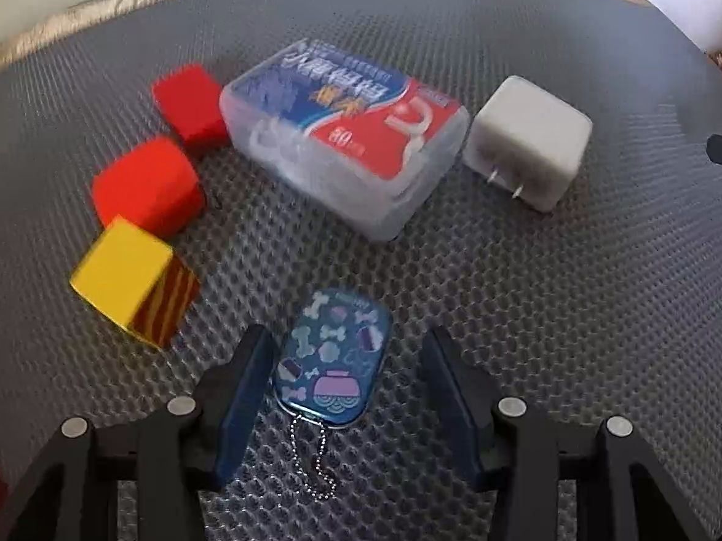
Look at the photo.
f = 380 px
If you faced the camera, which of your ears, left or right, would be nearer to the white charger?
Left

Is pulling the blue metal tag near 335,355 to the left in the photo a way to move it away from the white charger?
Yes

